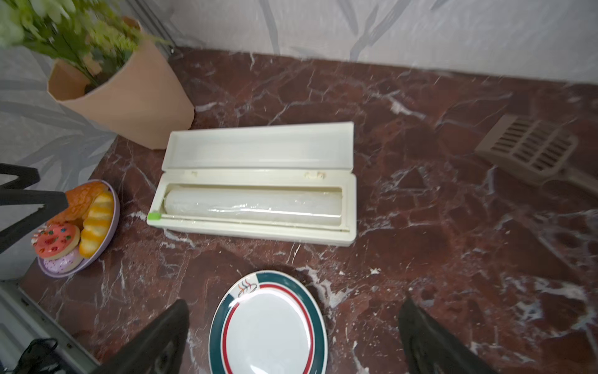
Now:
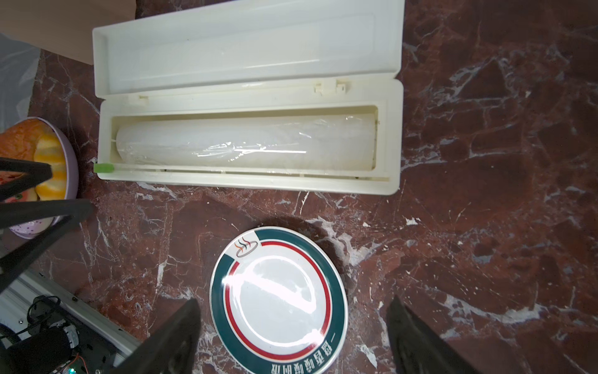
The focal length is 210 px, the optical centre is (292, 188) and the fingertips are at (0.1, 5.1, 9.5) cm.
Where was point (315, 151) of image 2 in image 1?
[303, 212]
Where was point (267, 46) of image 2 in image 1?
[277, 150]
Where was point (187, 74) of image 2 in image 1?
[225, 161]
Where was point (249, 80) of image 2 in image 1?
[264, 168]
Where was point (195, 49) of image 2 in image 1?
[232, 148]
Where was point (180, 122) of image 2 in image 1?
[216, 190]
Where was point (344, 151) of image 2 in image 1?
[321, 213]
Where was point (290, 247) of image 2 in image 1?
[282, 289]
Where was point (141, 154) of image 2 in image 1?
[183, 208]
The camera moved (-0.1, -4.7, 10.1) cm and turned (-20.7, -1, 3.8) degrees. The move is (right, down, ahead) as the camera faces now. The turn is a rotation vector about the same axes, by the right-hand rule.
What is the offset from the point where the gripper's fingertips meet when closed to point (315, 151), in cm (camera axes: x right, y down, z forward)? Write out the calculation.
In image 1: (303, 212)
Lens distortion: small, but non-square pixels can throw off triangulation
Depth by eye ≈ 19.7 cm
Right of the camera ≈ 2.2 cm
Down from the camera ≈ -3.2 cm
Offset = (right, down, depth) - fingertips = (2.2, -3.2, 19.7) - (0.1, 5.1, 9.5) = (2.1, -8.3, 10.2) cm
Between the fingers? no
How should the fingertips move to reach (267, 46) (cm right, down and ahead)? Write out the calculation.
In image 1: (277, 150)
Lens distortion: small, but non-square pixels can throw off triangulation
Depth by eye ≈ 20.5 cm
Right of the camera ≈ -2.4 cm
Down from the camera ≈ -12.9 cm
Offset = (right, down, depth) - fingertips = (-2.4, -12.9, 20.5) - (0.1, 5.1, 9.5) = (-2.5, -18.0, 11.0) cm
Between the fingers? no
